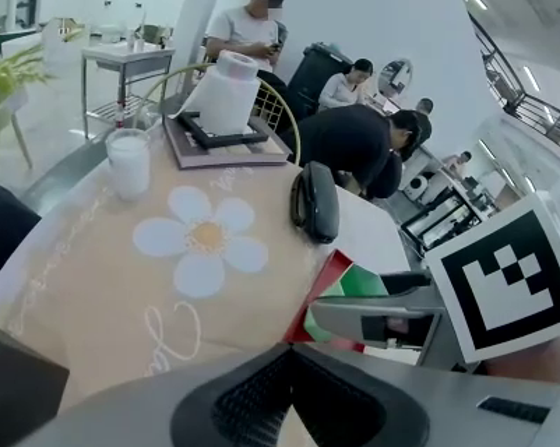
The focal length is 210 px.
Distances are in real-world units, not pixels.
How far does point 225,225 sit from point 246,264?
6.7cm

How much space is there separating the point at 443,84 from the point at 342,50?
152.1 cm

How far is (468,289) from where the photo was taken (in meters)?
0.07

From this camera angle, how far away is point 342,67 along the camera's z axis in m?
1.80

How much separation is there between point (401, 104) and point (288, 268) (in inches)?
132.09

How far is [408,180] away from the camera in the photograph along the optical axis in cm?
289.0

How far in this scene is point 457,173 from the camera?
273.2 centimetres

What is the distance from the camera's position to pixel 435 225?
2.04 m

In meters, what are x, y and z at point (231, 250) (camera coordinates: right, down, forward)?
(-0.064, 0.035, 0.271)

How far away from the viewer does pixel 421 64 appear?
2.16 meters

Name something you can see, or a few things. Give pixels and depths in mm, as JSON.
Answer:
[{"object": "cup", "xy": [129, 166], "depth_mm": 222}]

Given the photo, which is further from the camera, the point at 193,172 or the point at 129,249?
the point at 193,172

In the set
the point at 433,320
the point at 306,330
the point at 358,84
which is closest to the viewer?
the point at 433,320

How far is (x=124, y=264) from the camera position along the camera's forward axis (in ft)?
0.66

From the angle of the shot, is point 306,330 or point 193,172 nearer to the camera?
point 306,330

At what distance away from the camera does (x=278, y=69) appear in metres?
2.18

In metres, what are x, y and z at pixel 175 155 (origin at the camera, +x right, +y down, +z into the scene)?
(-0.184, -0.121, 0.346)

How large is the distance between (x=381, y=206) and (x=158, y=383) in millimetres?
2538
